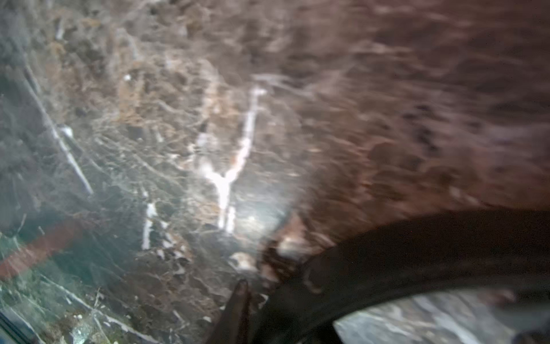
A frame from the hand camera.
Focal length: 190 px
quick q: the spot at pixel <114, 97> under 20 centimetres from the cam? yes
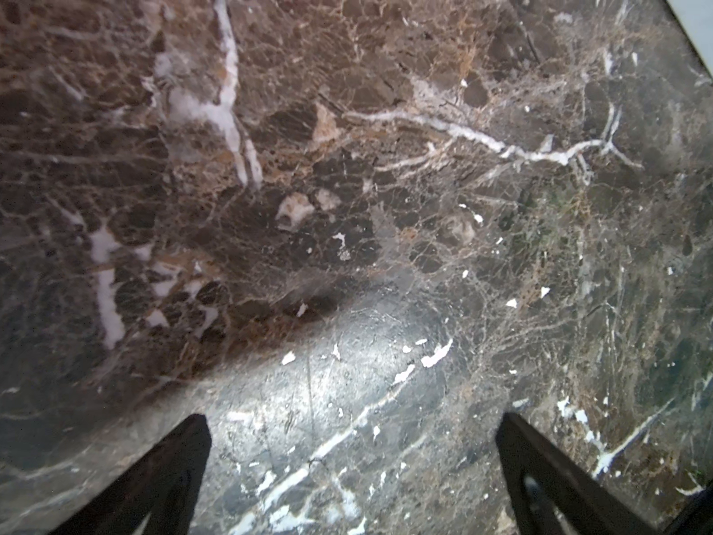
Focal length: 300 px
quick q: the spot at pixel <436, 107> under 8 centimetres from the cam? no
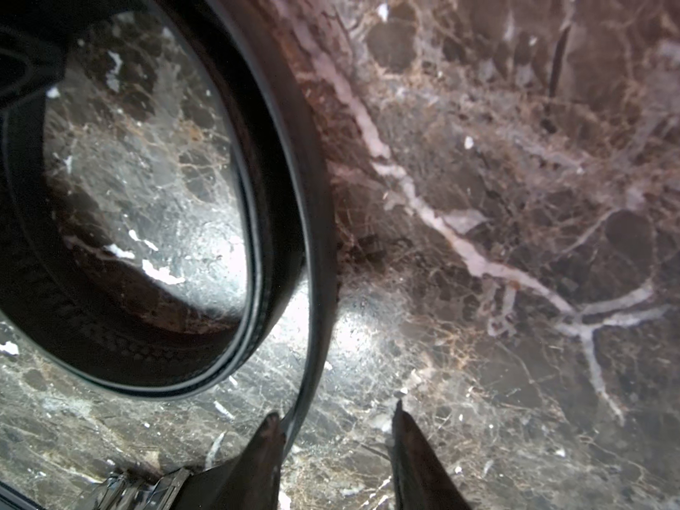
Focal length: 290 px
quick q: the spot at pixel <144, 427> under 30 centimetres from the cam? yes
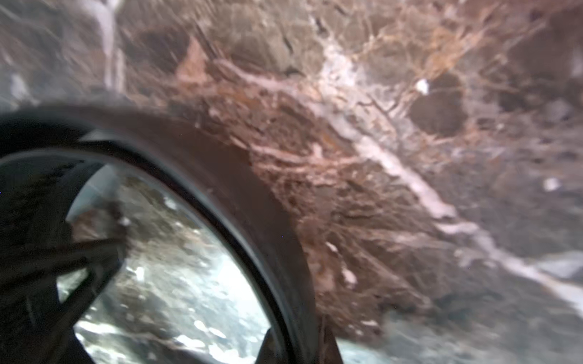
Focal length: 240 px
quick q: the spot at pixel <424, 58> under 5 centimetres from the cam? no
